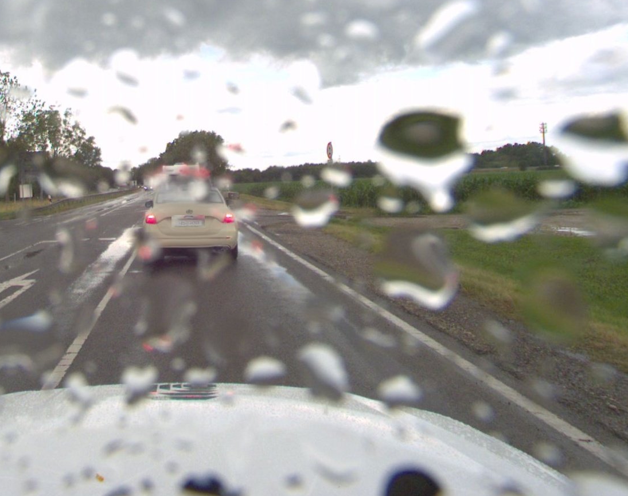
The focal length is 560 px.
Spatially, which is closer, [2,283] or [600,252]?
[2,283]

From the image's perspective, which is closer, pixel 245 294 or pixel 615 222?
pixel 245 294

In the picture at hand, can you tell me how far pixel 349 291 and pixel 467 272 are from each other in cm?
297

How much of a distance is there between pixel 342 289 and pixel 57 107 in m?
45.9

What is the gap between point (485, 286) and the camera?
857 cm

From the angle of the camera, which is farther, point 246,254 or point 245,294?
point 246,254

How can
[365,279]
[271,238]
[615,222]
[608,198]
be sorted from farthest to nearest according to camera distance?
[608,198], [615,222], [271,238], [365,279]

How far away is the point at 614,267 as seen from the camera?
42.8 feet

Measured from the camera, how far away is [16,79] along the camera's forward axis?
43.4 meters

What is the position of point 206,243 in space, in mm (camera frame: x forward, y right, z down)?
(9814, -1938, -59)

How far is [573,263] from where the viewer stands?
13.6 m

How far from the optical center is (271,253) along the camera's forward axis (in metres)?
11.5

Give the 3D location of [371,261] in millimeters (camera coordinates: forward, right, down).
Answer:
(11337, 953, 232)

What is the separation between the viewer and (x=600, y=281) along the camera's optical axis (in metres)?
11.6

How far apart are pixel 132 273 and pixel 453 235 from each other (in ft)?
39.4

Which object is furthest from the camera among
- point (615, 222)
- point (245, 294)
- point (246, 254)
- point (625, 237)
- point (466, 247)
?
point (615, 222)

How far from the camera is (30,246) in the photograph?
12.7 m

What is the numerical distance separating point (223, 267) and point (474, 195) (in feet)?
85.8

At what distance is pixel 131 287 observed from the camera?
9.50 metres

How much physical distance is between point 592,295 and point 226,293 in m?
5.96

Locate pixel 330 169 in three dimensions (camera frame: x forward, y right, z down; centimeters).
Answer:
(2101, 41, -283)

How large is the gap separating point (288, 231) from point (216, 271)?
805cm

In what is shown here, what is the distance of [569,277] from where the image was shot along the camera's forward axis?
1207cm
